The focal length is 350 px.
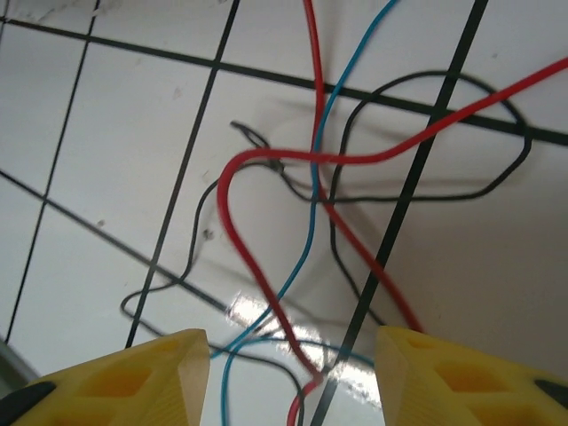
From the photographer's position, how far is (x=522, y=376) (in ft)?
0.21

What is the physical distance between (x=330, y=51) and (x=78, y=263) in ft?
0.57

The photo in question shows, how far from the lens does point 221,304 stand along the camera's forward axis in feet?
0.50

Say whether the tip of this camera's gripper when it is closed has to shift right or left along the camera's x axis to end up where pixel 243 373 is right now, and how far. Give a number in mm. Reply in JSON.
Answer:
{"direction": "left", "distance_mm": 19}

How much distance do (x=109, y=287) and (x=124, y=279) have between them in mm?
13

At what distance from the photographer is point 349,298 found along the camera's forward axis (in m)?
0.13

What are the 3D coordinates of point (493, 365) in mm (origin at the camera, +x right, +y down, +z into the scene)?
(41, 29, 69)

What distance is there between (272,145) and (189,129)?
4.6cm

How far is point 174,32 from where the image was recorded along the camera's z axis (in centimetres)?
17.2

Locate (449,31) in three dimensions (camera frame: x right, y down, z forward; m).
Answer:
(0.056, -0.062, 0.116)

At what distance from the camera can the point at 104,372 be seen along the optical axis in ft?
0.23

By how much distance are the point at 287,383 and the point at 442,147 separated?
0.342 ft

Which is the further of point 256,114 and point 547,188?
point 256,114

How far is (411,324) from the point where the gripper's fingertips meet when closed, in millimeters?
47

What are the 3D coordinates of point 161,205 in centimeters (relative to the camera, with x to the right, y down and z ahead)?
(-6.0, -0.5, 17.1)

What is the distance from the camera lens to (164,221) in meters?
0.17

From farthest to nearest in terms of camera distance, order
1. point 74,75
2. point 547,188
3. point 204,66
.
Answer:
point 74,75
point 204,66
point 547,188

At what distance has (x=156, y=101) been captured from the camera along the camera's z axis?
17.5 centimetres

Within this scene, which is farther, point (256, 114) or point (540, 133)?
point (256, 114)

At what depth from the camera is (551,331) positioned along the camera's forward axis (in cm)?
10.1

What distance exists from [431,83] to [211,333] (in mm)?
132

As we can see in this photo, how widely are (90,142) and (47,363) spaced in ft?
0.44

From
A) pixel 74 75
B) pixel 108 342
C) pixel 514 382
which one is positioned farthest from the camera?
pixel 74 75

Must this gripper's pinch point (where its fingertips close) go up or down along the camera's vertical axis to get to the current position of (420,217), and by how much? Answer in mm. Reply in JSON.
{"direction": "up", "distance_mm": 34}

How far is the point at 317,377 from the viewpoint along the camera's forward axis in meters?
0.13

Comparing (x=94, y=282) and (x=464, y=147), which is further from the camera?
(x=94, y=282)

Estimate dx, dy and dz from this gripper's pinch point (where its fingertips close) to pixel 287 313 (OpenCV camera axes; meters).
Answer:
(0.000, 0.004, 0.045)
